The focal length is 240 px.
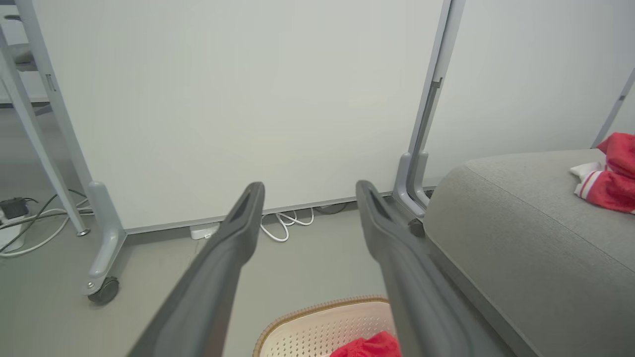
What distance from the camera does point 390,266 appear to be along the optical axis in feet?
0.238

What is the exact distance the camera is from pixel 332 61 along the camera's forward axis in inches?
25.95

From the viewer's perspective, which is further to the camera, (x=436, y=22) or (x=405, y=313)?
(x=436, y=22)

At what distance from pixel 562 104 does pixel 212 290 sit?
4.787 feet

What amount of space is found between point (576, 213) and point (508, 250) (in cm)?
12.8

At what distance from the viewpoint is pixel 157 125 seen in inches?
23.65

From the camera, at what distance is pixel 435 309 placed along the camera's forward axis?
2.20 inches

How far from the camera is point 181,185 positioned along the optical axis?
692mm

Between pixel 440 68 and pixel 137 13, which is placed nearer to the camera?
pixel 137 13

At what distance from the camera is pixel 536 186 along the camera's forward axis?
473 mm

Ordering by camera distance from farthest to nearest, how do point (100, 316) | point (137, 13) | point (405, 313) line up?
point (100, 316) > point (137, 13) > point (405, 313)

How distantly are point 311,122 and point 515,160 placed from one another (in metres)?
0.538

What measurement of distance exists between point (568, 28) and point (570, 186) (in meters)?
0.764

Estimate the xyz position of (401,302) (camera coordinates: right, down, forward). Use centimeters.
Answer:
(2.2, 3.5, 6.3)

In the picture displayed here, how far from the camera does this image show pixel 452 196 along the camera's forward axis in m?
0.599

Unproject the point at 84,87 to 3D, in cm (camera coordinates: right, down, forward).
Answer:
(-52.5, -18.7, 51.8)

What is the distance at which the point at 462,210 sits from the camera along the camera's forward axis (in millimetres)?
565

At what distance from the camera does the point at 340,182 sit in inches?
33.98

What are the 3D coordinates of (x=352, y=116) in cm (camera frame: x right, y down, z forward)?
(11.0, -16.7, 75.4)

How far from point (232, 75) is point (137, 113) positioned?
0.249 meters

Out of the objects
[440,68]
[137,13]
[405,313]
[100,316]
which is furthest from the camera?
[440,68]

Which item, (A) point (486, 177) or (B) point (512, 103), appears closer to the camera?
(A) point (486, 177)

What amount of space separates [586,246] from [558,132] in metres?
1.036
